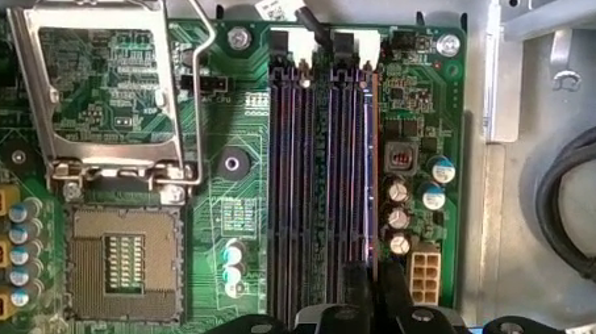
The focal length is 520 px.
Is the open processor socket located at (126, 259) small enough across to fit a 9 cm opening? Yes or no? yes
At what distance from the camera does the ram located at (371, 188) appear? It's 17.2 cm away.
Quick one: depth of the open processor socket located at (126, 259)? Depth: 18.4 cm.
